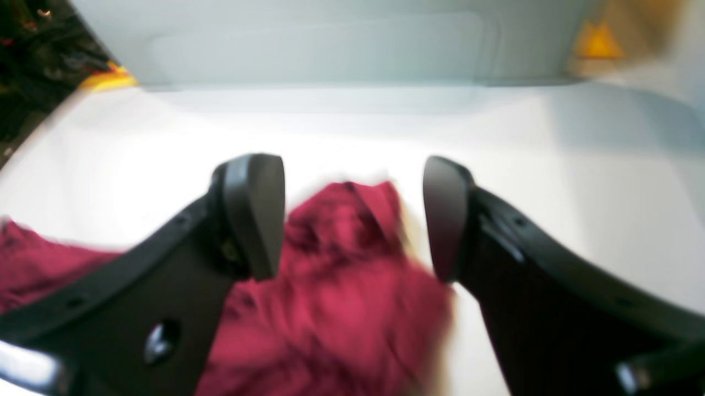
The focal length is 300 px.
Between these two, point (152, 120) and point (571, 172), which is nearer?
point (571, 172)

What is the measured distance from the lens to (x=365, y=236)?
30.8 cm

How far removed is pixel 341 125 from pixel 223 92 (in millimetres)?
284

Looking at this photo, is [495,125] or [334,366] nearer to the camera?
[334,366]

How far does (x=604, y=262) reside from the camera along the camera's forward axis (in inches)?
10.08

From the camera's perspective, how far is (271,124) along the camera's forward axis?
480 millimetres

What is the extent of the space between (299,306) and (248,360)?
58 millimetres

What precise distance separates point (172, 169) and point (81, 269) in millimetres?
169

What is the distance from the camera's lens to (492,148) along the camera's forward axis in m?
0.37

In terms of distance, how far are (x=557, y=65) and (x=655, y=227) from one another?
239 millimetres

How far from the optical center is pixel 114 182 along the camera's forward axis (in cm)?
45.0

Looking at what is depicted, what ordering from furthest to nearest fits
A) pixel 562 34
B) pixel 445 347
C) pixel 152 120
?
pixel 152 120 > pixel 562 34 > pixel 445 347

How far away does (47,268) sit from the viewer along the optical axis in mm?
348

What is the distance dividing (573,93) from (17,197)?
2.764 ft

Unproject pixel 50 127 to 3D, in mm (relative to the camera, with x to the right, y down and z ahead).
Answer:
(-618, -145, 606)

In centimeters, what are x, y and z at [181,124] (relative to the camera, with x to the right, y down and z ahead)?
(-30.1, -13.0, 52.7)

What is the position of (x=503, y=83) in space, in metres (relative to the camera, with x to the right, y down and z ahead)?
(0.217, -0.166, 0.436)

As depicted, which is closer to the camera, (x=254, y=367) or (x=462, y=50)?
(x=254, y=367)

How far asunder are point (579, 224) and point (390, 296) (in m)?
0.19

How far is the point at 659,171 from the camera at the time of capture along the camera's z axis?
306 millimetres

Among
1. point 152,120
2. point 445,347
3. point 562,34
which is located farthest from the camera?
point 152,120

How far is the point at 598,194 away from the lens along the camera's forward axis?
0.30m

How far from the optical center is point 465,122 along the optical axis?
1.327 ft
